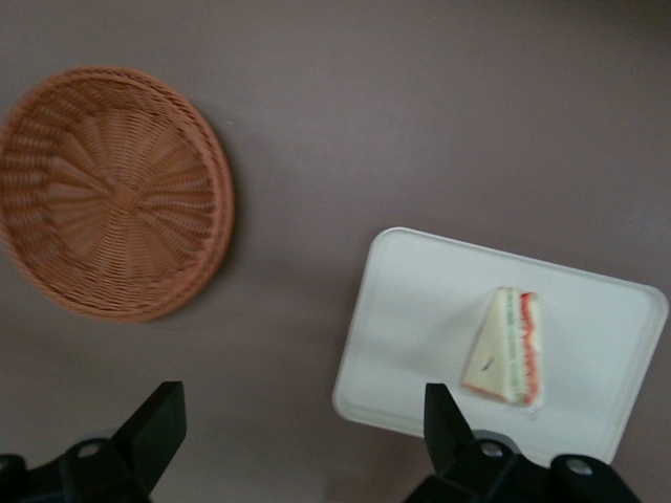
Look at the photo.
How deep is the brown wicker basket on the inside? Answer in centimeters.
5cm

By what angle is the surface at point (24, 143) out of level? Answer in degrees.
58°

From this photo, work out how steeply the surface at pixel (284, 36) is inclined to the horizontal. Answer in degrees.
0°

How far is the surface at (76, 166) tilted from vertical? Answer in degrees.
89°

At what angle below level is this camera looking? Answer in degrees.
82°

